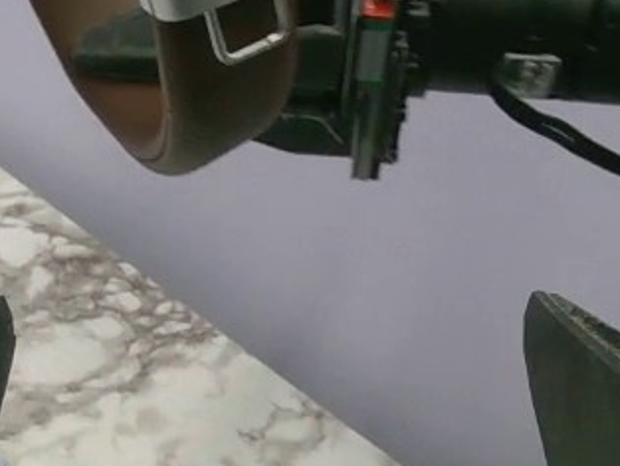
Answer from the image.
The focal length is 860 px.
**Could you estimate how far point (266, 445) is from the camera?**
Approx. 63.9 centimeters.

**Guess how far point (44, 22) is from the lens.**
Approx. 26.3 centimeters.

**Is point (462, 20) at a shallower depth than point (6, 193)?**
Yep.

